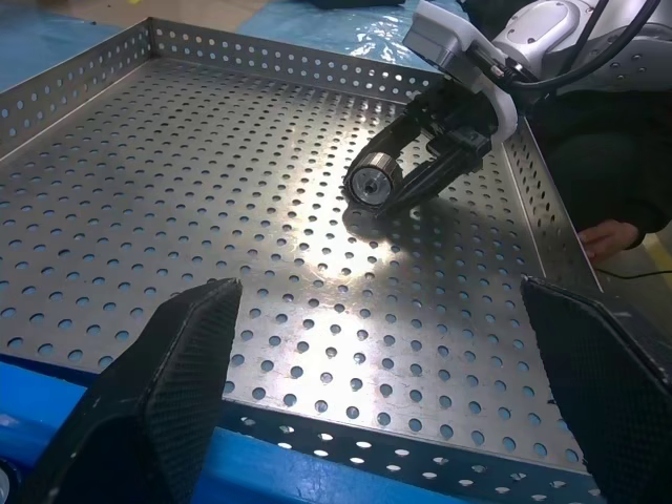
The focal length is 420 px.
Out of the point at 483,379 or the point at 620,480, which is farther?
the point at 483,379

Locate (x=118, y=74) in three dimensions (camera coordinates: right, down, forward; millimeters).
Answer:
(-220, -186, 413)

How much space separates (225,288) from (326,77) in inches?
16.48

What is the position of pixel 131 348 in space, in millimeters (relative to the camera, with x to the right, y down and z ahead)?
(-35, 16, 70)

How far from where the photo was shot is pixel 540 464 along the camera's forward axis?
0.152 metres

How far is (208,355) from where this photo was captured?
0.264 feet

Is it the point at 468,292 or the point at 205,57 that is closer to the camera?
the point at 468,292

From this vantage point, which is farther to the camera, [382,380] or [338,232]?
[338,232]

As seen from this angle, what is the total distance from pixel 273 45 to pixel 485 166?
0.265m

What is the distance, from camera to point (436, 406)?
197 millimetres

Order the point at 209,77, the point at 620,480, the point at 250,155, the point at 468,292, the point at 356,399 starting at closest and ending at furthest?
the point at 620,480 → the point at 356,399 → the point at 468,292 → the point at 250,155 → the point at 209,77

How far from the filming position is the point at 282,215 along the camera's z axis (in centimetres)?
28.9

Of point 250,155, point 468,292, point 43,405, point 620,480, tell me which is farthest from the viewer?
point 250,155

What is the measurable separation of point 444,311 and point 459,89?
0.155 meters

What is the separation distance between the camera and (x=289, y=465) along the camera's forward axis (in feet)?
0.366

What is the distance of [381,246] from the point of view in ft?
0.913

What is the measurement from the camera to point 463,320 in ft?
0.778

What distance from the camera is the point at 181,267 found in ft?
0.806

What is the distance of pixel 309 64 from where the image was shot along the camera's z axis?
0.453 m

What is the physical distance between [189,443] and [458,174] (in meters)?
0.262

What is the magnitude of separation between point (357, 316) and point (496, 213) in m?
0.159

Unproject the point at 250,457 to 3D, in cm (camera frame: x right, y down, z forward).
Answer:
(-2.3, 5.5, 11.2)
